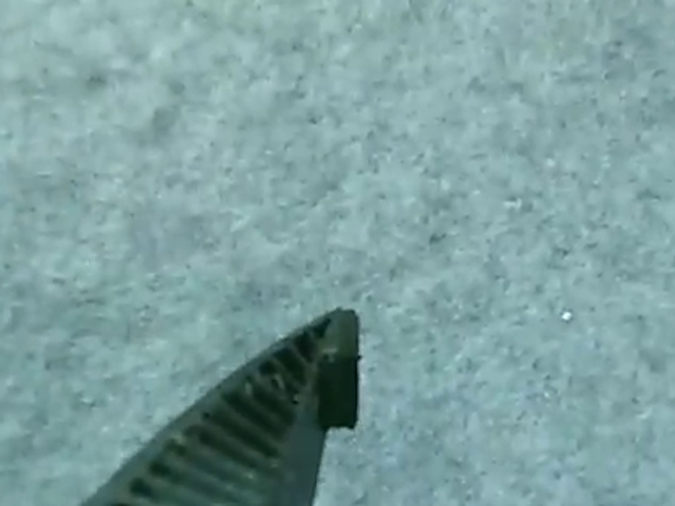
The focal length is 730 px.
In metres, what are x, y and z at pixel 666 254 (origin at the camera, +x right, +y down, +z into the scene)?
(0.074, 0.001, 0.160)

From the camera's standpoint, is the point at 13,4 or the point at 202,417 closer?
the point at 202,417

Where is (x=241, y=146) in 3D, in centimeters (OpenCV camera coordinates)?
(-2.1, -2.4, 16.5)

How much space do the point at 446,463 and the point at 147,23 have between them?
0.386 feet

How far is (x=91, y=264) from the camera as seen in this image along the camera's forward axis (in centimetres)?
16.1

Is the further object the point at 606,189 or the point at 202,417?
the point at 606,189

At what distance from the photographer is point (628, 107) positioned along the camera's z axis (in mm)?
165

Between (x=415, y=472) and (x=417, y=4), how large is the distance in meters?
0.11

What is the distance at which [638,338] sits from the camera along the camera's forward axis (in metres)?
0.16

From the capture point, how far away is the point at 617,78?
0.17 meters

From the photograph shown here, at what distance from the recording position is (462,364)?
0.16 metres

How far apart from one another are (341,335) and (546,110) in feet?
0.26

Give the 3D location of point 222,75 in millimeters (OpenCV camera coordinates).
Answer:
(-26, -40, 167)

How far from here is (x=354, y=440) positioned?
0.15 meters

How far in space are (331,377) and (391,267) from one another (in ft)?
0.17

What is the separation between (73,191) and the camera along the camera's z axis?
0.536ft

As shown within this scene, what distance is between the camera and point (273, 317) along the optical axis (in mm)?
159

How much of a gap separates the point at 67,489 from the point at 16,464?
11 mm

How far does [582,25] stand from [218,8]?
0.284ft

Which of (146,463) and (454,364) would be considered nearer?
(146,463)

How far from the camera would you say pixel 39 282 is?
0.16 meters
